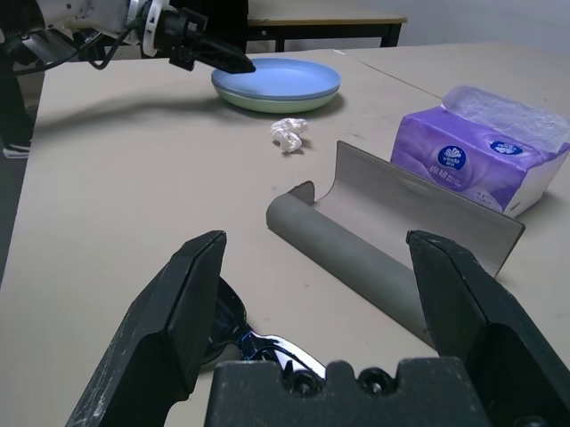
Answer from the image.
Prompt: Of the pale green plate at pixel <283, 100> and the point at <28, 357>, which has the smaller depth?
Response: The point at <28, 357>, by the look of it.

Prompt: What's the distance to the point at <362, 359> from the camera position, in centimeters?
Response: Looks like 19.3 centimeters.

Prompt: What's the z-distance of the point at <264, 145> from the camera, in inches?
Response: Approximately 15.7 inches.

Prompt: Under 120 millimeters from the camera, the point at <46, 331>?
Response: No

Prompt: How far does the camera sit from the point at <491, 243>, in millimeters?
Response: Around 237 millimeters.

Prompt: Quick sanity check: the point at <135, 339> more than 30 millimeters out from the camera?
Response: Yes

